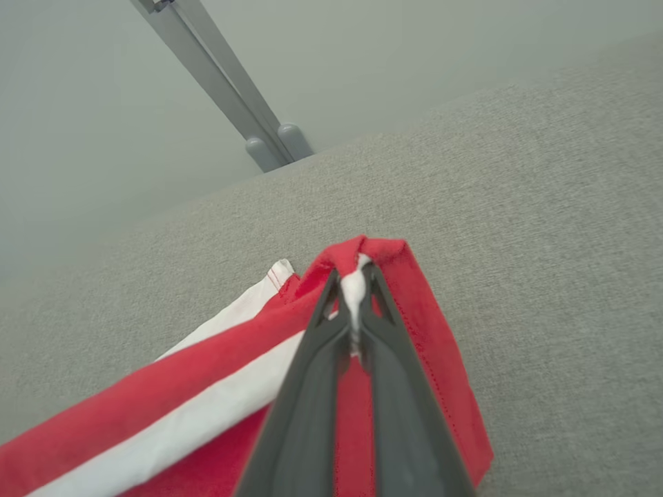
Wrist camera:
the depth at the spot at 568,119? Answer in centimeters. It's 24.2 centimeters away.
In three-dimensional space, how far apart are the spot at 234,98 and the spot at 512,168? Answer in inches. Close to 18.5 inches.
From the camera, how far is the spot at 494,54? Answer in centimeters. 51.1 centimeters or so.
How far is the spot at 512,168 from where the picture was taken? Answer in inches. 9.3 inches.
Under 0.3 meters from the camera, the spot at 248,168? No
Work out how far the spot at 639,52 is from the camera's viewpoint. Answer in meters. 0.255 meters.
